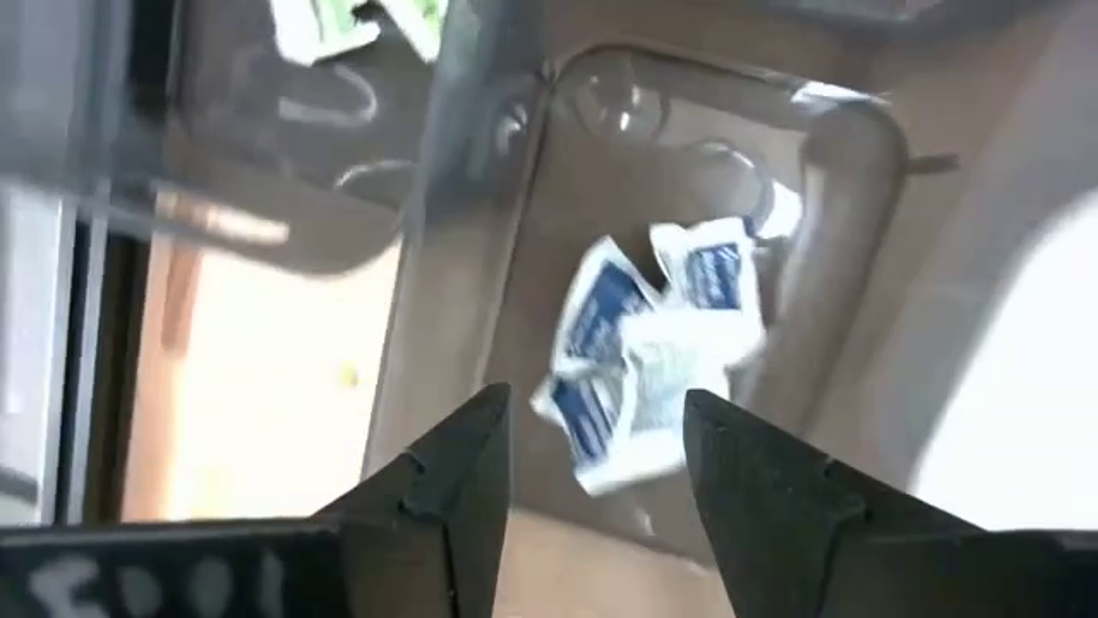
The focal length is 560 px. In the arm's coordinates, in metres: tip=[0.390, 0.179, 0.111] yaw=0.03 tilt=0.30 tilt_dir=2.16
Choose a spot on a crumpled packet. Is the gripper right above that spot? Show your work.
Crumpled packet: pixel (642, 351)
Going straight down, the gripper lands at: (623, 346)
Gap right in the image ≈ 0.006 m
Gap up in the image ≈ -0.002 m
Image right, in the arm's axes = (cos(yaw), sin(yaw)) = (cos(0.03), sin(0.03)) = (1.000, 0.030)
Image up, in the arm's axes = (-sin(yaw), cos(yaw)) = (-0.030, 1.000)
Move = gap right × image right + gap up × image up = 0.006 × (1.000, 0.030) + (-0.002) × (-0.030, 1.000) = (0.006, -0.002) m
New position = tip + move = (0.390, 0.179) + (0.006, -0.002) = (0.396, 0.177) m
Length of the move = √(0.006² + (-0.002)²) = 0.006 m
Lined up (within 0.02 m)? 0.006 < 0.02, so yes
